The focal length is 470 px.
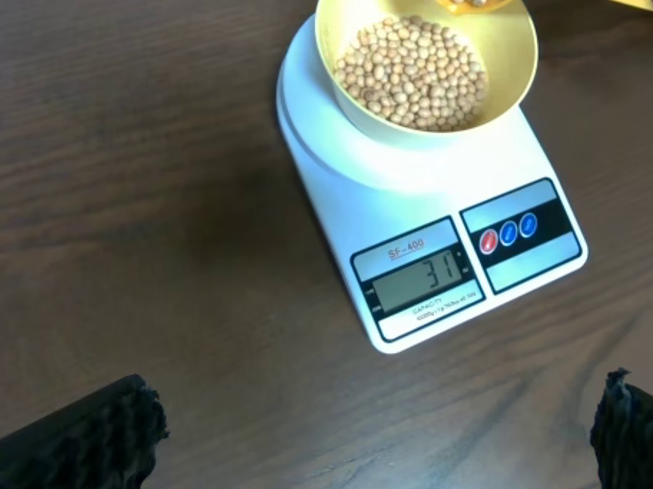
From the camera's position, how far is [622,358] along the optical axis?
0.28 metres

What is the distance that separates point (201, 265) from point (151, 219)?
42mm

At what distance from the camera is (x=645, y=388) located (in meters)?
0.27

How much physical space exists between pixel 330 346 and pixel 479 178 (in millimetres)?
138

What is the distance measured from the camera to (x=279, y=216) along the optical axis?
29.8 cm

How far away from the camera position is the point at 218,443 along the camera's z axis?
0.26 meters

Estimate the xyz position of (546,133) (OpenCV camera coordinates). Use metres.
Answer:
(0.157, -0.080, 0.316)

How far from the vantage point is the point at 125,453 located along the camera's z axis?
9.2 centimetres

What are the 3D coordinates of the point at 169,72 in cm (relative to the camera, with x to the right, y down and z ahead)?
(-10.3, -11.5, 32.3)

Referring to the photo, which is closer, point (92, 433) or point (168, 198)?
point (92, 433)

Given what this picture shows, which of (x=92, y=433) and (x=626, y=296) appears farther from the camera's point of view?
(x=626, y=296)

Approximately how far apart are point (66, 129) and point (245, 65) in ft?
0.39

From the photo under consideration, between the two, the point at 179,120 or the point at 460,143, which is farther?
the point at 179,120

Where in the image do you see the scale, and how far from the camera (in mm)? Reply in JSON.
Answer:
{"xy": [351, 166], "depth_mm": 270}

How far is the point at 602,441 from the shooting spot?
92 millimetres

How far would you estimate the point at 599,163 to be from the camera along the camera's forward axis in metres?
0.31

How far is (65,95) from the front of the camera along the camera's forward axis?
0.32 meters

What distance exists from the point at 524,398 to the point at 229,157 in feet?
0.78
